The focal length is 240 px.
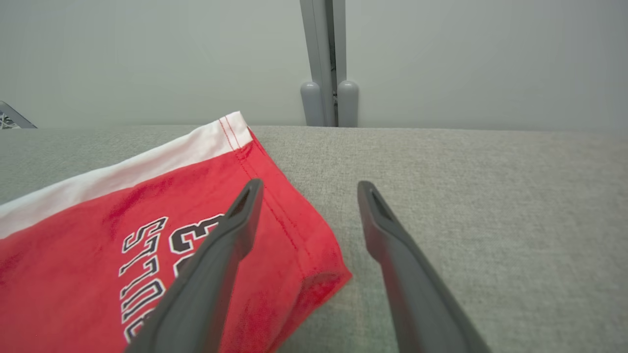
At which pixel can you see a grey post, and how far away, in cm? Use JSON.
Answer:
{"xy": [326, 59], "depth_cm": 40.3}

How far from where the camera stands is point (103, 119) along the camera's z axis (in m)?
0.604

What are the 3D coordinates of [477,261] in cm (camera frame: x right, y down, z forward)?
(8.9, 4.8, 12.7)

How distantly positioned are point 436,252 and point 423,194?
41 mm

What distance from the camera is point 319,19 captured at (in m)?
0.356

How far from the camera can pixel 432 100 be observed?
423 millimetres

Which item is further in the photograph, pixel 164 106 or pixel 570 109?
pixel 164 106

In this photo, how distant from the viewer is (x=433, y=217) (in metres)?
0.147

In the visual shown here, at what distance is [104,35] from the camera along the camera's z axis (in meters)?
0.418

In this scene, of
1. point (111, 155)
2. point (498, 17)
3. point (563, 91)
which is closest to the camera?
point (111, 155)

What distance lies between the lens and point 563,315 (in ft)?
0.347

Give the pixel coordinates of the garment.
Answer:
(146,231)

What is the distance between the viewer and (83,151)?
237 mm

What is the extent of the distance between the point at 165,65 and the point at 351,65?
352 mm

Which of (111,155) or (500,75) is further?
(500,75)

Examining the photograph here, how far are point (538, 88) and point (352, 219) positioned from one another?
1.349 feet

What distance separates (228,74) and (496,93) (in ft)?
1.526

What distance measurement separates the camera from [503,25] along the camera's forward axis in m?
0.313

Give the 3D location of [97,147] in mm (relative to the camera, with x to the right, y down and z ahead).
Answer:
(-224, -27, 243)
